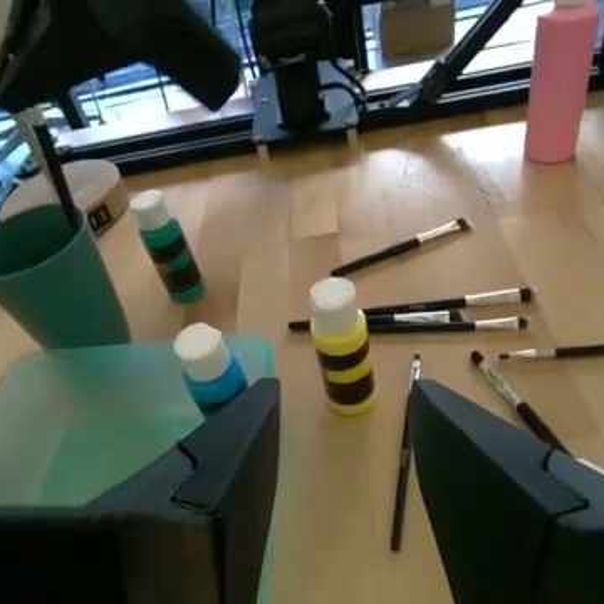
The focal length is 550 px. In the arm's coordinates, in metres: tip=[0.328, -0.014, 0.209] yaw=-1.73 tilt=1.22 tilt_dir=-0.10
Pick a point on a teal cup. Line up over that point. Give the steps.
Teal cup: pixel (54, 275)
Going straight down, the gripper lands: below the image
Gap right in the image: about -0.187 m
Gap up in the image: about 0.213 m
Image right, in the arm's axes = (cos(yaw), sin(yaw)) = (cos(-1.73), sin(-1.73)) = (-0.159, -0.987)
Image up, in the arm's axes = (-sin(yaw), cos(yaw)) = (0.987, -0.159)
Move = gap right * image right + gap up * image up = -0.187 * (-0.159, -0.987) + 0.213 * (0.987, -0.159) = (0.240, 0.151) m
New position = tip + move = (0.328, -0.014) + (0.240, 0.151) = (0.568, 0.137) m
Length of the move = sqrt(0.240^2 + 0.151^2) = 0.284 m
Lined up before the move (within 0.02 m)? 0.284 >= 0.02, so no
